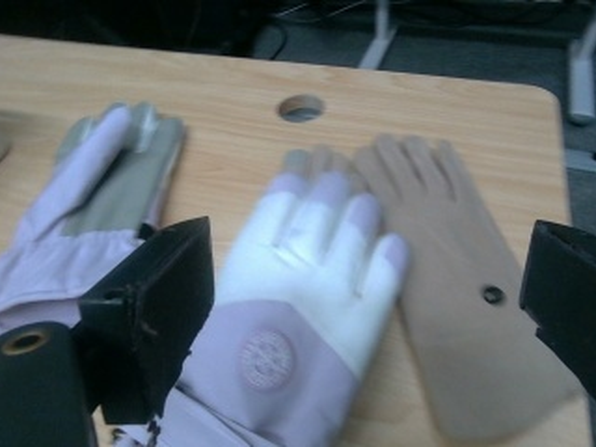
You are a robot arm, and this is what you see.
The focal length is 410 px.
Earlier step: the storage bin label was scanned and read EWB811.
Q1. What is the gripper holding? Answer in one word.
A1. Nothing

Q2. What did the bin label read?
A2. EWB811

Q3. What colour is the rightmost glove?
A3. Tan or beige

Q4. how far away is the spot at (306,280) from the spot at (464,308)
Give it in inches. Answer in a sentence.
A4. The segment joining the spot at (464,308) and the spot at (306,280) has a length of 4.0 in.

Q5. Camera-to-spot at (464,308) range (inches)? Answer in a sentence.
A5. The camera sees the spot at (464,308) at a depth of 9.6 in.

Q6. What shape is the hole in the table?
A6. The hole in the table is round.

